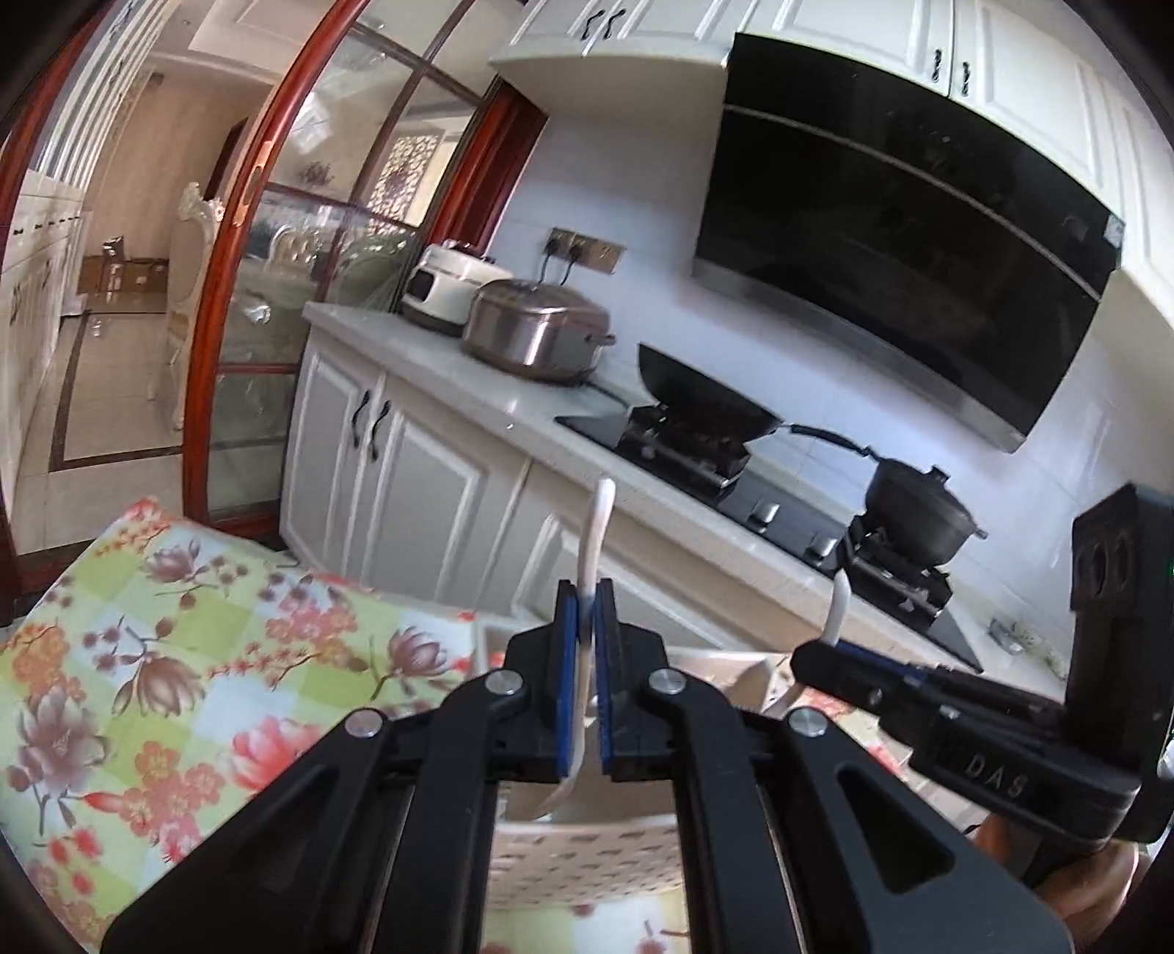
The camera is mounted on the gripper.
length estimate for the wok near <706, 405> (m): 0.249
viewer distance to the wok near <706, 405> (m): 0.726
